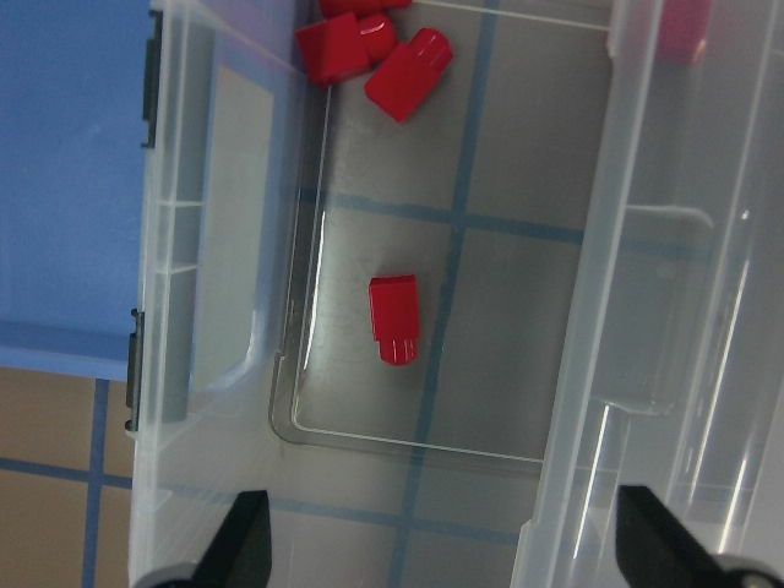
- the single block offset left or right of the jaws: left 1.4 cm
- the single block above/below tool axis (wrist cam): up 1.9 cm
- remaining stroke from the gripper tips to the single block: 21.4 cm
